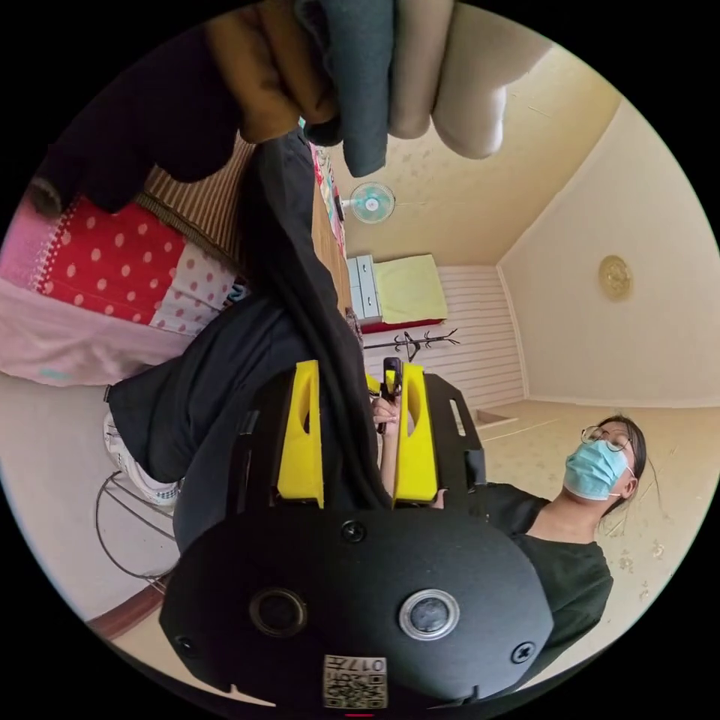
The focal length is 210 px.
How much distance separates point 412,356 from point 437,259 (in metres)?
1.991

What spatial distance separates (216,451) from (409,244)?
3.810 meters

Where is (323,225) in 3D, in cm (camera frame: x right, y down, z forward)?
(-23.5, -81.4, 103.8)

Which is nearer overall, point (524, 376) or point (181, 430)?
point (181, 430)

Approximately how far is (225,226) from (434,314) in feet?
12.013

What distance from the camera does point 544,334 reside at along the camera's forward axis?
9.923ft

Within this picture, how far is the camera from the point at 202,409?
0.204m

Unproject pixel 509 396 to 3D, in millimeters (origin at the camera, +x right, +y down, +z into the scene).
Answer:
(3043, 600, 3802)

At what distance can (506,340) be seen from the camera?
3.824 metres

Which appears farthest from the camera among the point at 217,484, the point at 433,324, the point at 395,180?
the point at 433,324

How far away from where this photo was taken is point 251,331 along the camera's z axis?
0.748 feet

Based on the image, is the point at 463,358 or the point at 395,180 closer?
the point at 395,180

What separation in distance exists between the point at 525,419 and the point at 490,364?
62.75 inches

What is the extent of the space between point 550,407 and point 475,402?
1.470 m

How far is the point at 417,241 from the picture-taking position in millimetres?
3118

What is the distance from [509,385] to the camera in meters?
3.806

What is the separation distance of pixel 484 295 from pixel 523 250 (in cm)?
124.6

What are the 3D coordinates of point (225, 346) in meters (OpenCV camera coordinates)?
(-0.167, -0.026, 0.221)

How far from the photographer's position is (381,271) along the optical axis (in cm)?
350.6

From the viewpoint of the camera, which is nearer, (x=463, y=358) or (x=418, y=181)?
(x=418, y=181)

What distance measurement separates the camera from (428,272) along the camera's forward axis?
3487 mm

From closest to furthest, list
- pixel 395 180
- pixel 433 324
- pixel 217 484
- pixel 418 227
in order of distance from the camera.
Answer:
pixel 217 484 → pixel 395 180 → pixel 418 227 → pixel 433 324

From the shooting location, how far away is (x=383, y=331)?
388.0cm
